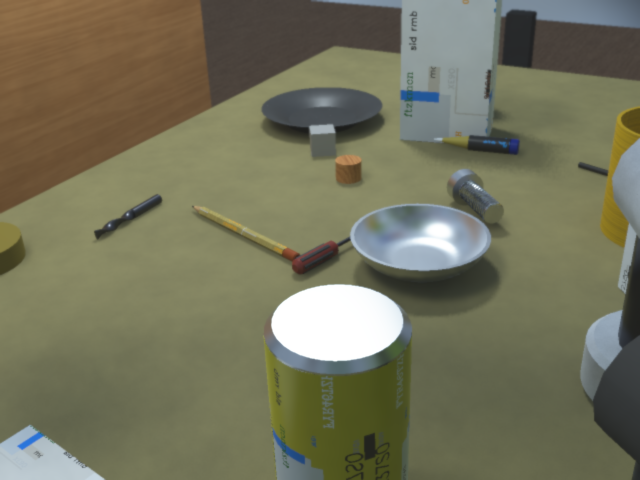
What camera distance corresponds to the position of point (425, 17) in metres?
0.784

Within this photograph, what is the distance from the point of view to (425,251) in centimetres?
62.8

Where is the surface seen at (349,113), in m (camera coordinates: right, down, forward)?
(0.036, -0.152, 0.927)

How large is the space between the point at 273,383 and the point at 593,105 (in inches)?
28.64

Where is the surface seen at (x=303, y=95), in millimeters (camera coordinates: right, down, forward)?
(-21, -180, 961)

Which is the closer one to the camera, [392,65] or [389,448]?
[389,448]

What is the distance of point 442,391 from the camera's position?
1.581 feet

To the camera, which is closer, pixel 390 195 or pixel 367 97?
pixel 390 195

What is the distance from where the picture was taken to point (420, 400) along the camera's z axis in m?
0.475

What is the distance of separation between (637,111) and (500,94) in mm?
350

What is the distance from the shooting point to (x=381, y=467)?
346 millimetres

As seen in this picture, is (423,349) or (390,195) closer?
(423,349)

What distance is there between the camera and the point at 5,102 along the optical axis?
3.363ft

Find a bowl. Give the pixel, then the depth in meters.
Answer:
[420,241], 0.643 meters

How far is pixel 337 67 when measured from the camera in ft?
3.651

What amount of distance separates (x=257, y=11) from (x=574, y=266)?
5101 millimetres

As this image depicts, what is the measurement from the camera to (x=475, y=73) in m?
0.795

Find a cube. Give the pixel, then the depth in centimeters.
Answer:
(322, 140), 81.4 centimeters

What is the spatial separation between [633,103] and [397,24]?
164.18 inches
